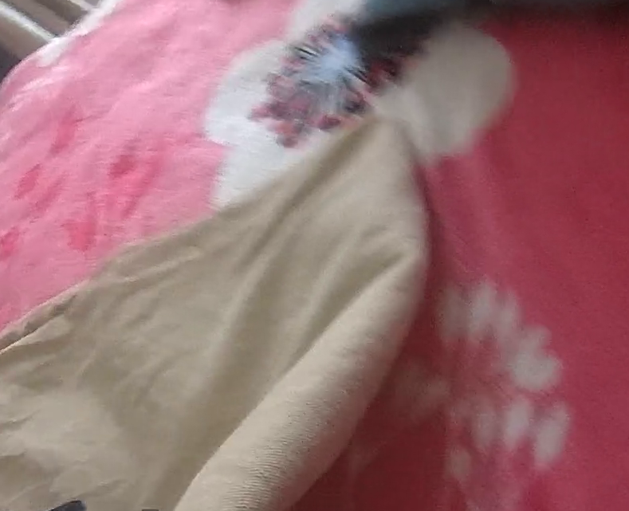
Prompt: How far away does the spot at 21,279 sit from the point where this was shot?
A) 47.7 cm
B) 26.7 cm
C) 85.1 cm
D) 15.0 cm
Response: A

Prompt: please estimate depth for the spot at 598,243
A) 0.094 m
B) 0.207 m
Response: B

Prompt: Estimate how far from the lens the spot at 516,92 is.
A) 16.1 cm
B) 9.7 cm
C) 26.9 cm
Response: C

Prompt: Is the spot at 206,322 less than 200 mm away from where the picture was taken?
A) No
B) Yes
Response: A

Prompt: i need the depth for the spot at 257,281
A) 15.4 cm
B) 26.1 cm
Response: B

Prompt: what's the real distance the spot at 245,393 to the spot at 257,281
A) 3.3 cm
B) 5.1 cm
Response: B

